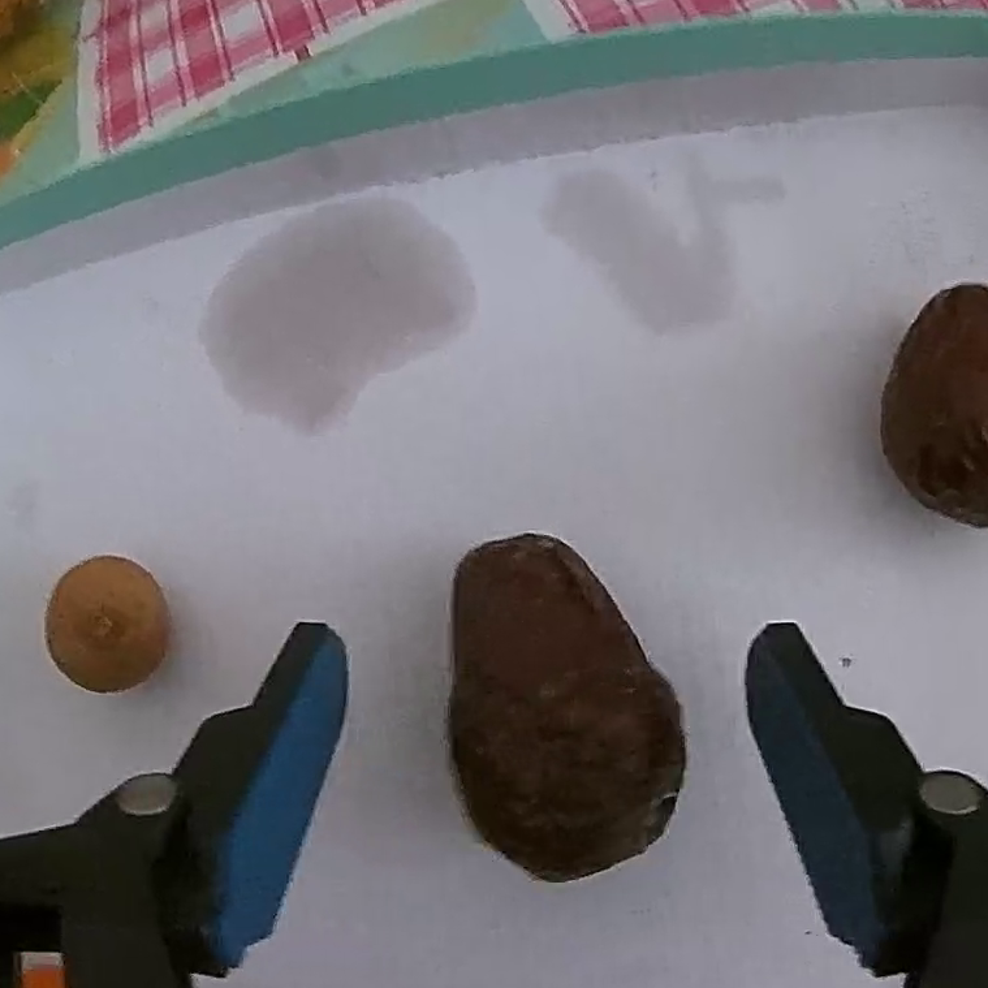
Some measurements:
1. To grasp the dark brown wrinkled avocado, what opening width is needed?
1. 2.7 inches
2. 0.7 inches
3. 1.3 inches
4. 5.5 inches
3
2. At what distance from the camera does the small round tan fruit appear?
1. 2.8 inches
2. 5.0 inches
2
